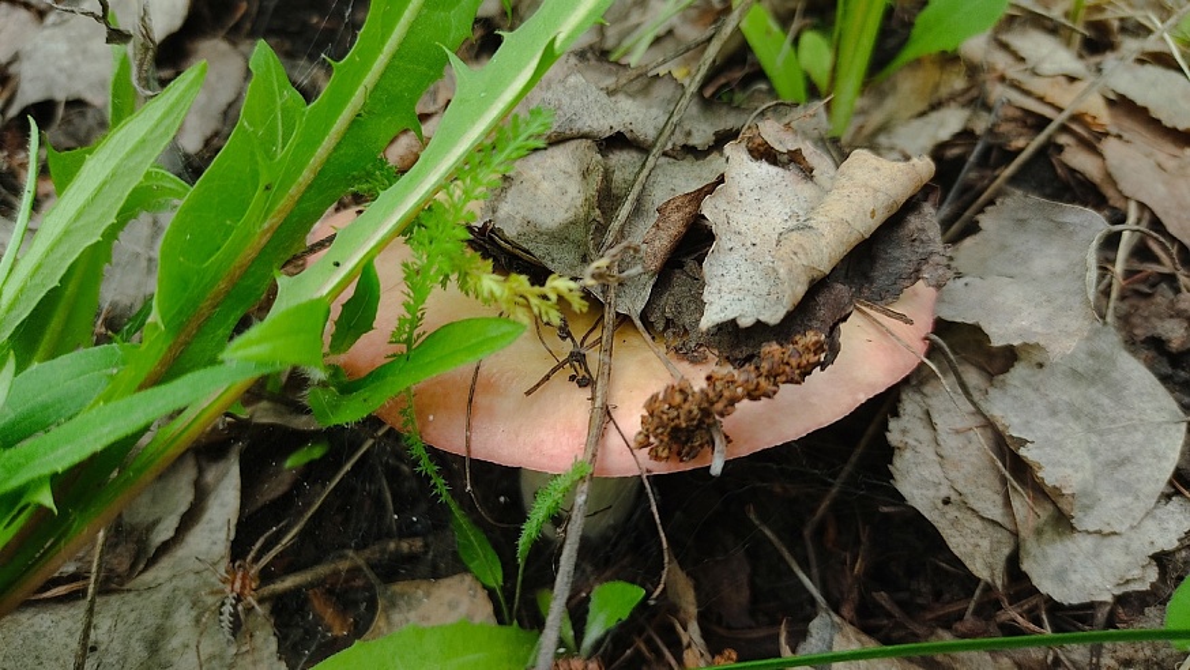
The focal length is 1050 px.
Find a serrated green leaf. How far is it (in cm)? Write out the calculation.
Position in the image: (414, 367)
Edge pixels: (316, 413), (520, 323)
Span in pixels = sqrt((520 - 316)^2 + (413 - 323)^2) = 223 px
Physical span ≈ 3.0 cm
Depth = focal length * physical span / span in pixels = 1050 * 3.0 / 223 = 14.1 cm
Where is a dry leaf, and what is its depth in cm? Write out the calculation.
Position in the image: (625, 106)
Edge pixels: (533, 90), (740, 125)
Span in pixels = sqrt((740 - 533)^2 + (125 - 90)^2) = 210 px
Physical span ≈ 3.6 cm
Depth = focal length * physical span / span in pixels = 1050 * 3.6 / 210 = 18.0 cm
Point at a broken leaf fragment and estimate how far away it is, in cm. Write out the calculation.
Position in the image: (1044, 420)
Edge pixels: (1001, 202), (1083, 599)
Span in pixels = sqrt((1083 - 1001)^2 + (599 - 202)^2) = 405 px
Physical span ≈ 6.9 cm
Depth = focal length * physical span / span in pixels = 1050 * 6.9 / 405 = 17.9 cm
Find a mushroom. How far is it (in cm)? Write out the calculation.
Position in the image: (629, 387)
Edge pixels: (351, 375), (919, 358)
Span in pixels = sqrt((919 - 351)^2 + (375 - 358)^2) = 568 px
Physical span ≈ 8.2 cm
Depth = focal length * physical span / span in pixels = 1050 * 8.2 / 568 = 15.2 cm
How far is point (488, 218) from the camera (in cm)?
16.3
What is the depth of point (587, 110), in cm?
17.5
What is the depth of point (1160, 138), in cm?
21.7
